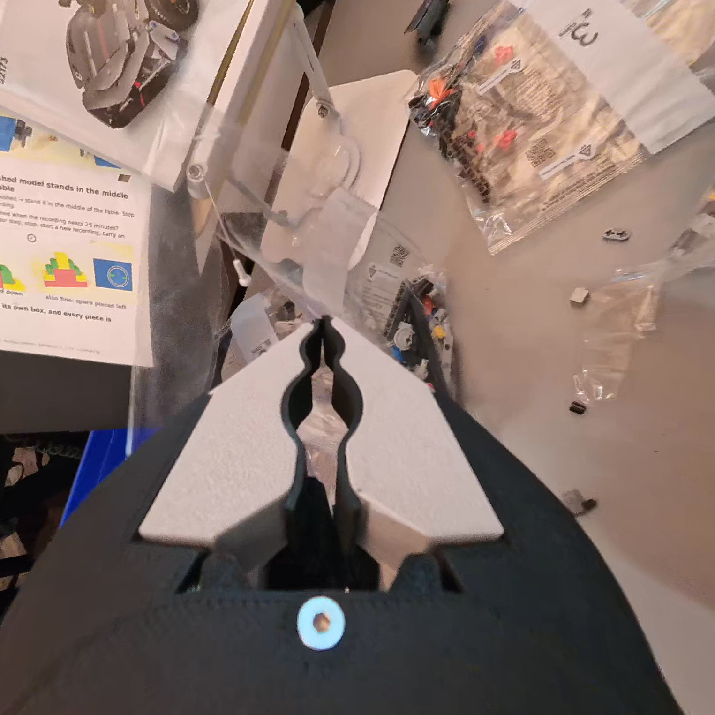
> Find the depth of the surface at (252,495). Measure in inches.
It's roughly 2.7 inches from the lens.
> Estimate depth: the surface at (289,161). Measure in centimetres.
Close to 31.7 centimetres.
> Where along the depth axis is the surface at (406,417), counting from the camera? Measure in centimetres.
Around 8.9 centimetres.
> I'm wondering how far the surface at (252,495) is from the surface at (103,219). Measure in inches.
Close to 12.4 inches.
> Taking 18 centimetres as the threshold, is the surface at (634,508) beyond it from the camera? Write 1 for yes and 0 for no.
1
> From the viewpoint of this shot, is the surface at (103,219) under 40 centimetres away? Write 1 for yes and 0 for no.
1
